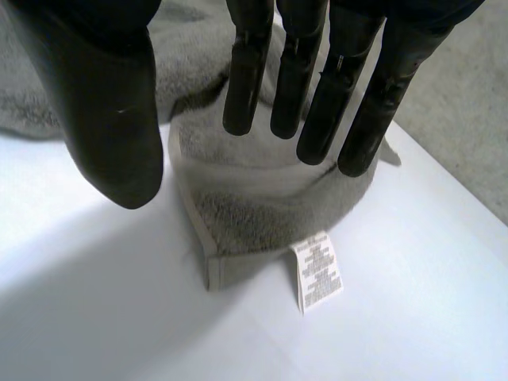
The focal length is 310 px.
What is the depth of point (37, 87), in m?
0.181
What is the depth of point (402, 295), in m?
0.258
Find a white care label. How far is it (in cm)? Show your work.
Position in the image: (320, 283)
Opposite edges: (308, 238), (322, 302)
Apparent span = sqrt((322 - 308)^2 + (302 - 238)^2) = 66 px
True span: about 4.3 cm
Depth = focal length * true span / apparent span = 310 * 4.3 / 66 = 20.2 cm
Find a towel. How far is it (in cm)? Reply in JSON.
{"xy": [255, 202], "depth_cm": 21.4}
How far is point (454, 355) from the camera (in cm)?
24.7
